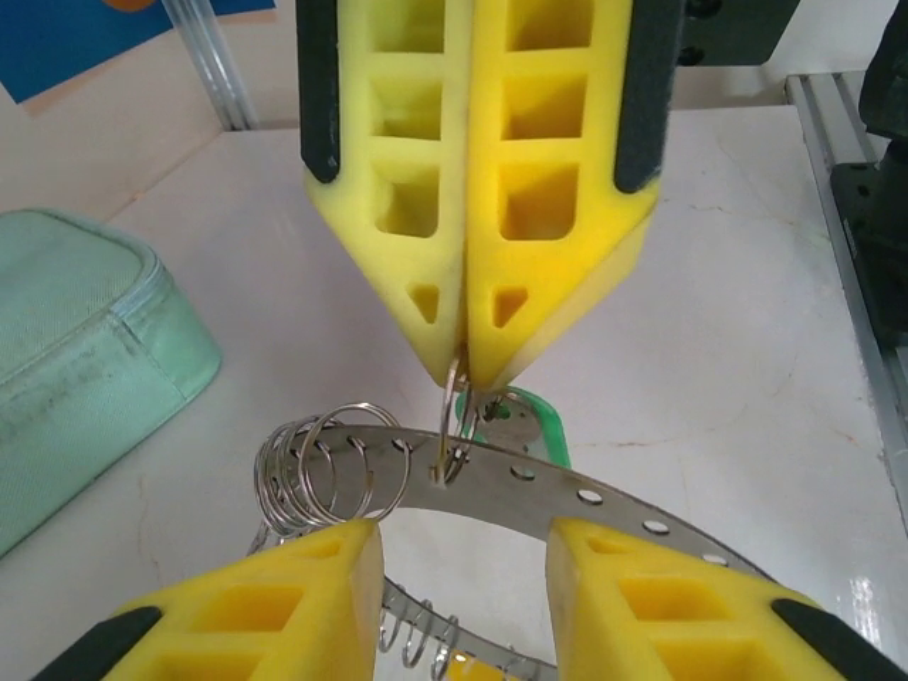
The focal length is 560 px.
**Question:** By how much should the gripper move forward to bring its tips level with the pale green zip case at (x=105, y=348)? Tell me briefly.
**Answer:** Approximately 215 mm.

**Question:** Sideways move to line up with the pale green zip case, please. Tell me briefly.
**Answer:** I'd say 205 mm left.

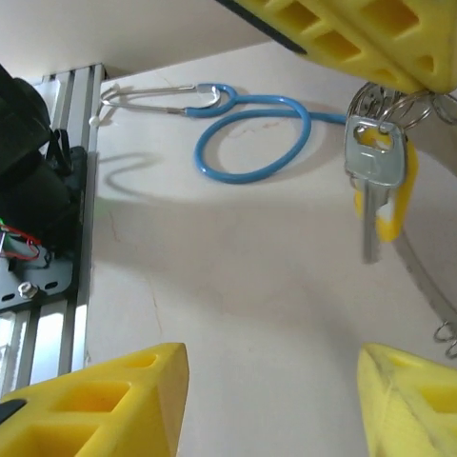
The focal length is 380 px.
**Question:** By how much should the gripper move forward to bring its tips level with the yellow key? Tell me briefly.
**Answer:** Approximately 36 mm.

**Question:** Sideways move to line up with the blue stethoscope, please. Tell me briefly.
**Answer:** I'd say 66 mm left.

